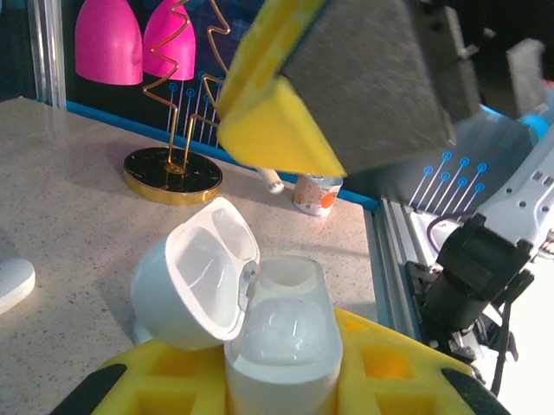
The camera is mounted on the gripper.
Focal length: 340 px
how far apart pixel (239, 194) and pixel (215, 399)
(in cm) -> That's roughly 52.2 cm.
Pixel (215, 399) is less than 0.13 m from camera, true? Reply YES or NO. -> YES
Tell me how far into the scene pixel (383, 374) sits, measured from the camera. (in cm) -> Estimated at 7.1 cm.
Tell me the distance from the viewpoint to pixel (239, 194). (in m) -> About 0.572 m from the camera.
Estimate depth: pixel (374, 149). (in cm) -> Pixel (374, 149) sits about 9.5 cm away.
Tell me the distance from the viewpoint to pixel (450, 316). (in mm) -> I'd estimate 407 mm.
